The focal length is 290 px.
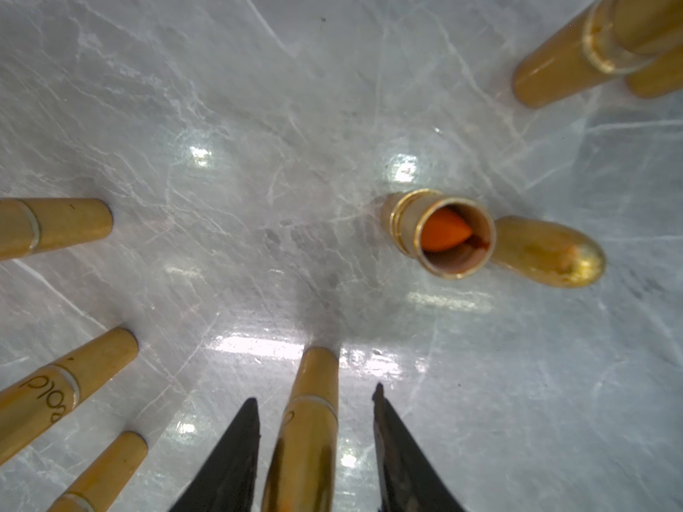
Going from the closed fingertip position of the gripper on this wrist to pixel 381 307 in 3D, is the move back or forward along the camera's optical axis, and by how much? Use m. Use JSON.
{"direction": "forward", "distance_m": 0.031}

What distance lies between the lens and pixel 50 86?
0.113 meters

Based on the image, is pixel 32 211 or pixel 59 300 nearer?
pixel 32 211

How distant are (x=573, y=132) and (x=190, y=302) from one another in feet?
0.554

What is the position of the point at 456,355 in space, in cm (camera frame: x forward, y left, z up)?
(13.0, -4.9, -4.0)

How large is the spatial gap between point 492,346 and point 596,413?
0.169 feet

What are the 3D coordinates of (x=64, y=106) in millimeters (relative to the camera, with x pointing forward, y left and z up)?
(114, 121, 61)

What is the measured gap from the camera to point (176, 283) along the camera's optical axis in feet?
0.419

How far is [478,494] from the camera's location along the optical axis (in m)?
0.143

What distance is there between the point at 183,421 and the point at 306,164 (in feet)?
0.442

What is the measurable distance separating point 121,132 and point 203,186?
42mm

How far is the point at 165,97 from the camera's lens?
11.3 centimetres

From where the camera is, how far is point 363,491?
14.5 centimetres

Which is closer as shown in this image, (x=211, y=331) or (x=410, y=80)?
(x=410, y=80)

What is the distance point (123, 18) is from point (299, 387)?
15.4 centimetres

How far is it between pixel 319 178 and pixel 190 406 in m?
0.123

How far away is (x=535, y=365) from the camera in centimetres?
13.0

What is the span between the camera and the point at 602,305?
124mm

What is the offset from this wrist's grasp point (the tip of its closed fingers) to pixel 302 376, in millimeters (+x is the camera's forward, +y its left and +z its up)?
(16, 8, 5)

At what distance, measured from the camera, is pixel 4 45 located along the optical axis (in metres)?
0.110

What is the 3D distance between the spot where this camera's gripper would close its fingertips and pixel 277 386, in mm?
47

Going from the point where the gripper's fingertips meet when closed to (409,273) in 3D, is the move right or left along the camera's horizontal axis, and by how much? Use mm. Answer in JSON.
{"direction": "right", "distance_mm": 36}

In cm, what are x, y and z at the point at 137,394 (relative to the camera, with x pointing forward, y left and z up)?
(14.0, 10.5, -6.6)

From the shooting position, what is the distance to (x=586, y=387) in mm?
131

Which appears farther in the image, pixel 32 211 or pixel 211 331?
pixel 211 331
